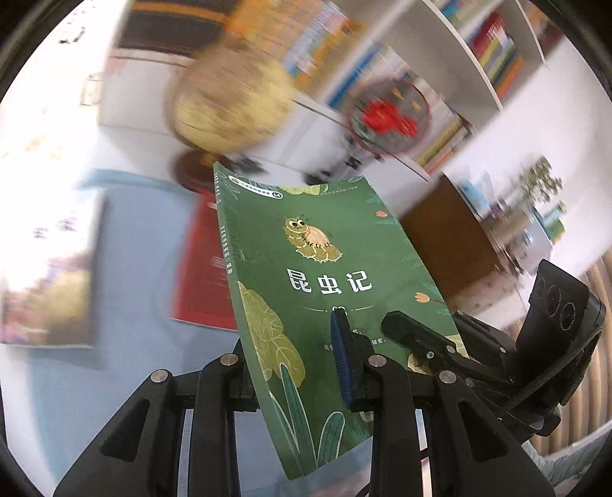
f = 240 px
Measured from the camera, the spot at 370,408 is 6.5 centimeters away.
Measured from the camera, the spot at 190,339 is 24.5 centimeters away.
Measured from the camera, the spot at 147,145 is 37.6 centimeters away.
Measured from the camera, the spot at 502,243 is 64.7 centimeters away.
